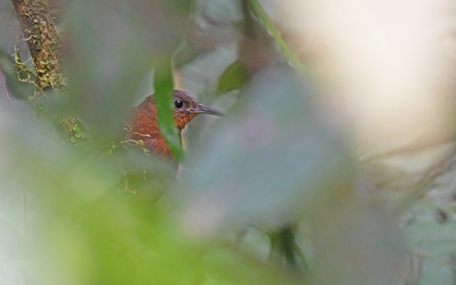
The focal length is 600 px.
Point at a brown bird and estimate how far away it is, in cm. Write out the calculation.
Location: (151, 124)
Opposite edges: (132, 137), (201, 104)
Span in pixels = sqrt((201 - 132)^2 + (137 - 104)^2) = 76 px
Real span ≈ 5.8 cm
Depth = focal length * real span / span in pixels = 600 * 5.8 / 76 = 45.8 cm
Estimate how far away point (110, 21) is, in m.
0.245
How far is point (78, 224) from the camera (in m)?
0.207
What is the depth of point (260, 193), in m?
0.253
